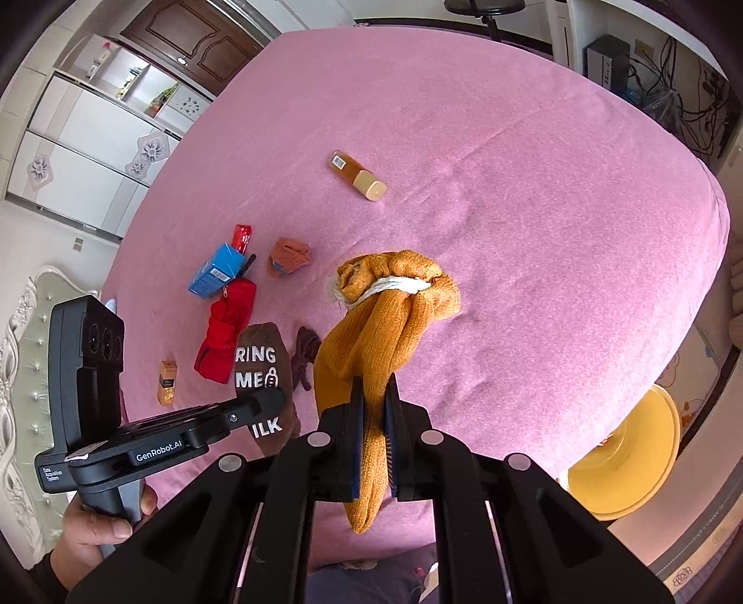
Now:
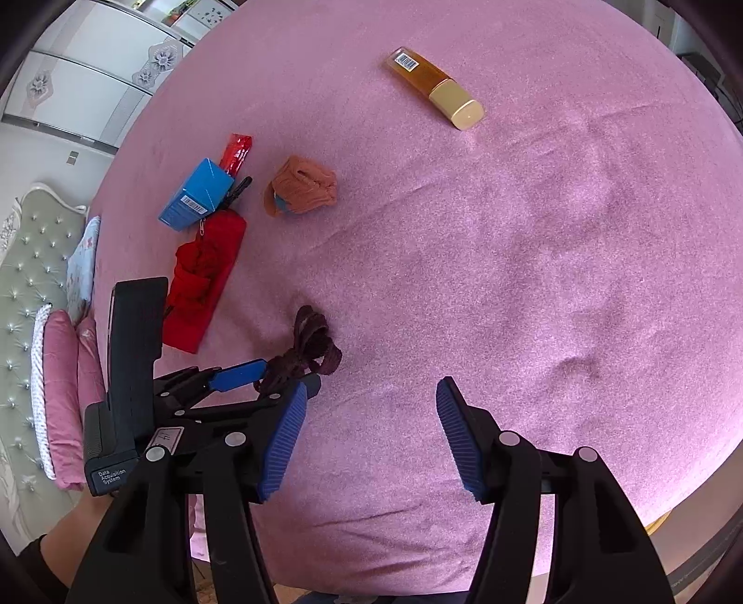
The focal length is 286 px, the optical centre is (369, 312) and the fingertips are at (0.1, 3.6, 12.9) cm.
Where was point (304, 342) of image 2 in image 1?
[304, 350]
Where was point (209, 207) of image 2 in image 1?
[231, 275]
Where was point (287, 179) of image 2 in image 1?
[279, 251]
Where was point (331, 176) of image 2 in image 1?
[306, 246]
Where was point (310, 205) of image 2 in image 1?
[295, 266]
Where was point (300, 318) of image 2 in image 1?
[299, 334]
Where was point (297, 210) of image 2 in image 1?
[288, 270]
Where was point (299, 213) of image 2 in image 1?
[289, 272]
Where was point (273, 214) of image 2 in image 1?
[273, 276]
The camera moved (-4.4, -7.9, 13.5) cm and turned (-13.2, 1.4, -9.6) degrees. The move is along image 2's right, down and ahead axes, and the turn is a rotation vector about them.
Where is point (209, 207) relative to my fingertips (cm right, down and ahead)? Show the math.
In image 1: (231, 275)
Lens distortion: too large to triangulate
Estimated depth: about 25.2 cm
Right of the camera: about -17.0 cm
Down from the camera: about -11.1 cm
From the fingertips = (right, down, depth) - fingertips = (-17.0, -11.1, 25.2) - (0.1, 3.6, 12.9) = (-17.1, -14.7, 12.3) cm
Between the fingers? no
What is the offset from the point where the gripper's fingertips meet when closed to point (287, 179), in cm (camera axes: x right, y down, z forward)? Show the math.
In image 1: (279, 251)
Lens distortion: too large to triangulate
Estimated depth: about 21.2 cm
Right of the camera: about -6.8 cm
Down from the camera: about -11.1 cm
From the fingertips = (right, down, depth) - fingertips = (-6.8, -11.1, 21.2) - (0.1, 3.6, 12.9) = (-6.9, -14.7, 8.3) cm
Between the fingers? no
